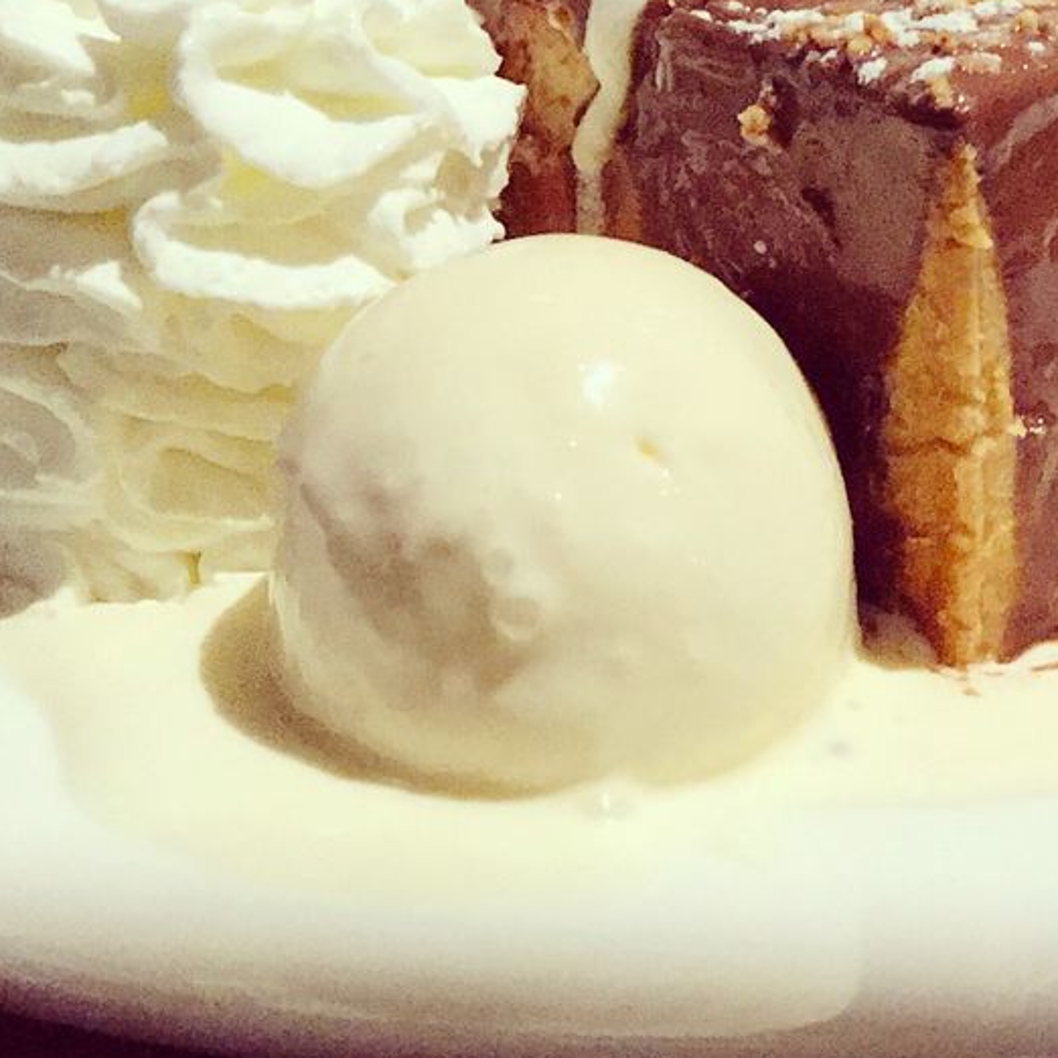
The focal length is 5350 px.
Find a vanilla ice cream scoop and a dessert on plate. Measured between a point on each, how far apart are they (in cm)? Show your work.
Vanilla ice cream scoop: pixel (558, 527), depth ≈ 48.9 cm
Dessert on plate: pixel (836, 108), depth ≈ 51.8 cm
Difference across the image ≈ 4.7 cm
Depth difference = 51.8 − 48.9 = 2.9 cm
Straight-line distance = √(difference across the image² + depth difference²) = √(4.7² + 2.9²) = 5.5 cm
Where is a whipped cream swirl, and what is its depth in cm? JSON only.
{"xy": [179, 197], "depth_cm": 51.7}
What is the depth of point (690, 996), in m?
0.453
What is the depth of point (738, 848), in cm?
47.8
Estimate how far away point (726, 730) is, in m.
0.491
